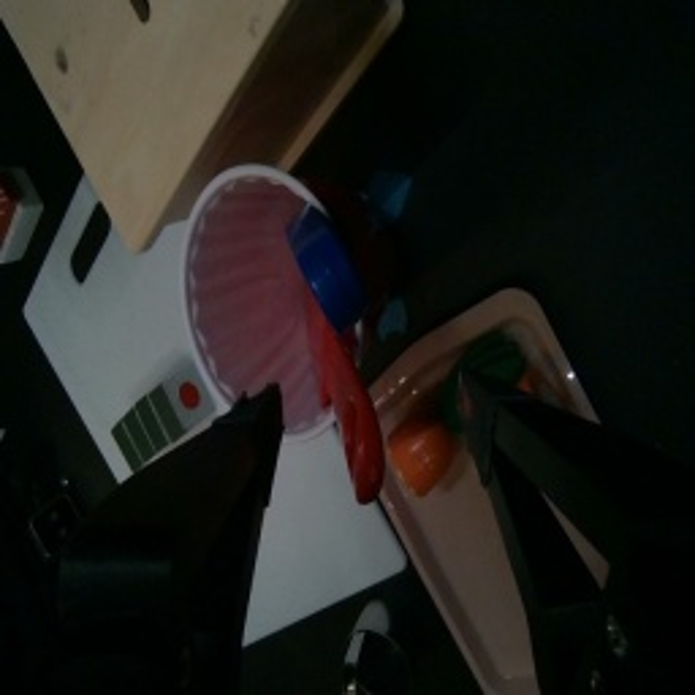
Report the depth value at the tray near (544,381). I need it in millimetres. Answer in JSON.

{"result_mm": 263}

I want to know how far the spot at (595,218) is from the camera. I need it in millimetres. Answer in JSON.

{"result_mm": 230}

Need depth of the red cup near (259,286) from the camera. I need it in millimetres. Answer in JSON.

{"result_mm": 260}

